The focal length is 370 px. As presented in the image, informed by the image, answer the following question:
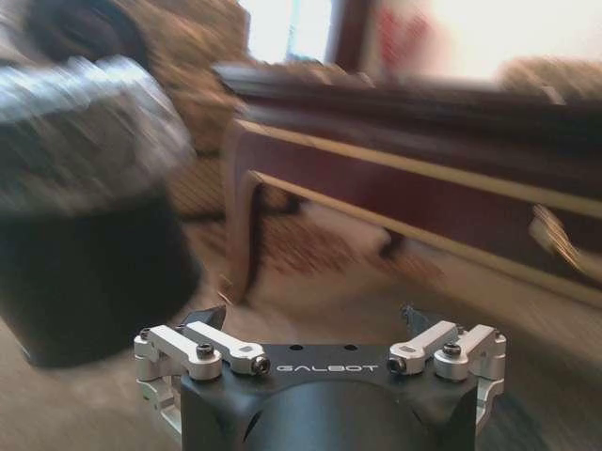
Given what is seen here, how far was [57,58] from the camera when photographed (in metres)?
0.898

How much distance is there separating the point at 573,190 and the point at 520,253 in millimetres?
85

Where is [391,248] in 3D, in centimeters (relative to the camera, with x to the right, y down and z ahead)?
(35.4, 7.6, 136.3)

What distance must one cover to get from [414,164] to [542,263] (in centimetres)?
18.7

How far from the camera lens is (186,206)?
1275 millimetres

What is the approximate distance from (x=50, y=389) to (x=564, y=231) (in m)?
0.733

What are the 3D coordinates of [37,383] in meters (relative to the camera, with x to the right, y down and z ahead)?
(-0.407, 0.246, 0.574)

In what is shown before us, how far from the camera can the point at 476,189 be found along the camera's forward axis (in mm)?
432

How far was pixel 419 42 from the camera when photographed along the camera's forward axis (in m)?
2.462

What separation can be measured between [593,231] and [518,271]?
0.273 feet

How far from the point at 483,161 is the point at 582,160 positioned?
0.093 m

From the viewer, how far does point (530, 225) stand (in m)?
0.398

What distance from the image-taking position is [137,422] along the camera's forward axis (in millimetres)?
535

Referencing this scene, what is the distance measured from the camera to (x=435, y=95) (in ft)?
1.418

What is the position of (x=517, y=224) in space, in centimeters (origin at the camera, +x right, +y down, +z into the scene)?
(24.7, -0.5, 40.7)

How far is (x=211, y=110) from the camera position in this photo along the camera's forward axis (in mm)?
1143

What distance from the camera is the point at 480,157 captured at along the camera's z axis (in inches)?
16.69
